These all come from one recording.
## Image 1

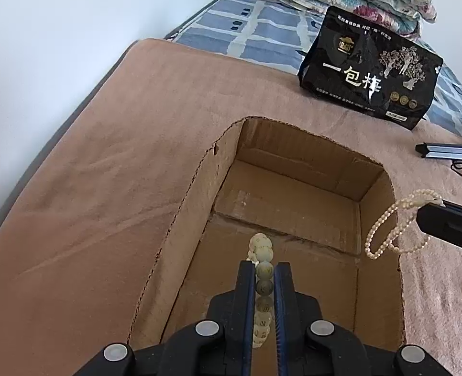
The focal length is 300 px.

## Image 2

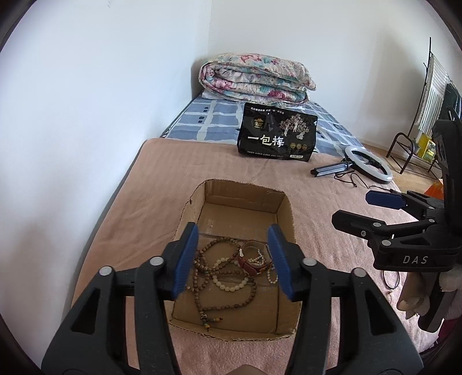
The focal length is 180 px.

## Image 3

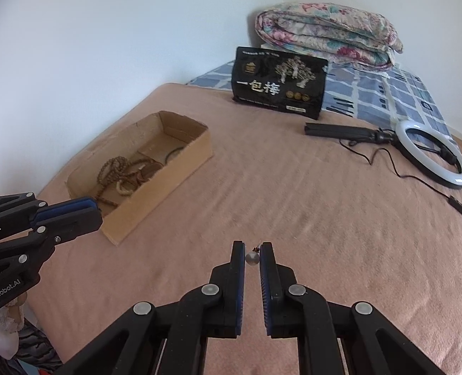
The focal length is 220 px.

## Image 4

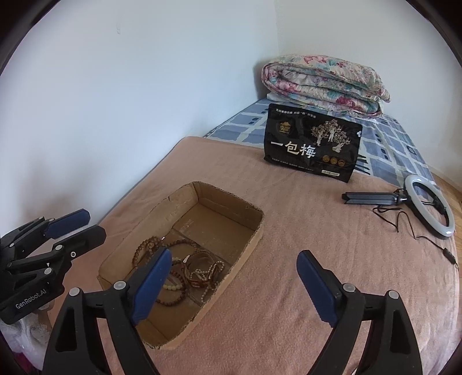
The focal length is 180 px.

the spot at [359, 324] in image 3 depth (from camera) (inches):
2.1
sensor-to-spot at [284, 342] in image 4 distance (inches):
7.1
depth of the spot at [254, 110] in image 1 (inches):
15.9
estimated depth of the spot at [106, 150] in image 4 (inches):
13.9
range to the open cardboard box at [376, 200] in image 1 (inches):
10.9
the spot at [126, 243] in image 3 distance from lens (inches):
12.0
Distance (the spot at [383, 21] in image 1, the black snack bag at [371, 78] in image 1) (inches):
27.5
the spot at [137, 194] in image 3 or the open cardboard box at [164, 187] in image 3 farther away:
open cardboard box at [164, 187] in image 3
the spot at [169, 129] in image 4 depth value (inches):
20.2
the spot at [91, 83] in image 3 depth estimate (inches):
18.3
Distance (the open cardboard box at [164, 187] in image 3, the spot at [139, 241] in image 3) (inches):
3.7
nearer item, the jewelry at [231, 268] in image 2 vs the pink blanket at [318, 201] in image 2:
jewelry
